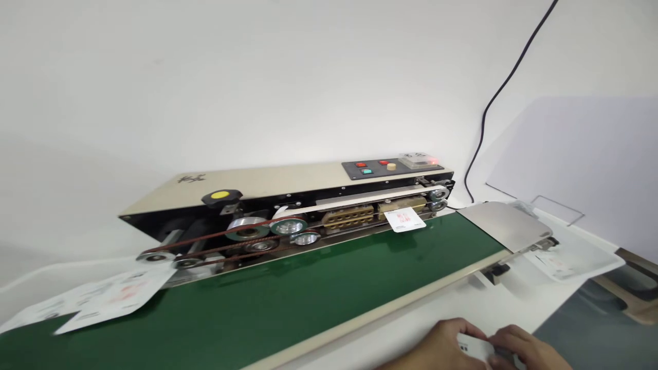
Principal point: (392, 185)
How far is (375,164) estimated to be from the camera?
39.9 cm

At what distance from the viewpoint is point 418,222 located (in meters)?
0.310

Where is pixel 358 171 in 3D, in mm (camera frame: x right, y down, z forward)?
(-73, -40, 353)

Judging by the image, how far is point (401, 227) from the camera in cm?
29.8

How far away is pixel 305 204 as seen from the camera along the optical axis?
29.0 centimetres

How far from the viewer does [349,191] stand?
317 mm

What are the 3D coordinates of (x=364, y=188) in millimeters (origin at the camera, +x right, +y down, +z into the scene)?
(-56, 9, 328)

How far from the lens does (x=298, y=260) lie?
0.339 metres

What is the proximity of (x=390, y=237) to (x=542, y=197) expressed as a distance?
0.683 meters

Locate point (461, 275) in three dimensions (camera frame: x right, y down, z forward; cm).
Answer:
(11.0, 19.0, 26.1)

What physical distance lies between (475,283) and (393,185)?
360 millimetres

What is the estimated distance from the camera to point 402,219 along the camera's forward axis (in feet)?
1.034

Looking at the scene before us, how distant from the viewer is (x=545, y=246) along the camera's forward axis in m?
0.371

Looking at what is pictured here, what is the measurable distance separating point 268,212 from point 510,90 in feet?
2.580

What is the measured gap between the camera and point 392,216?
0.322 metres
